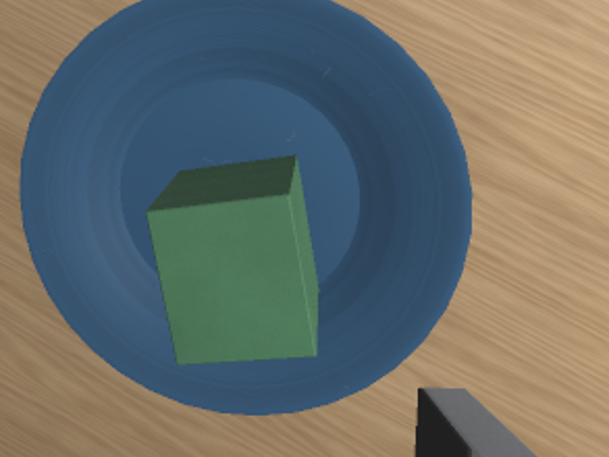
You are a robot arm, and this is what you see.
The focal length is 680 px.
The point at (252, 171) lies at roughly 264 millimetres from the camera.
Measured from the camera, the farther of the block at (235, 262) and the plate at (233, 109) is the plate.
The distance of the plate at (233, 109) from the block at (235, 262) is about 73 millimetres.
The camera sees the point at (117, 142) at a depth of 279 millimetres.
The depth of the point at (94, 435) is 334 millimetres.
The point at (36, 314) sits 315 millimetres from the camera.
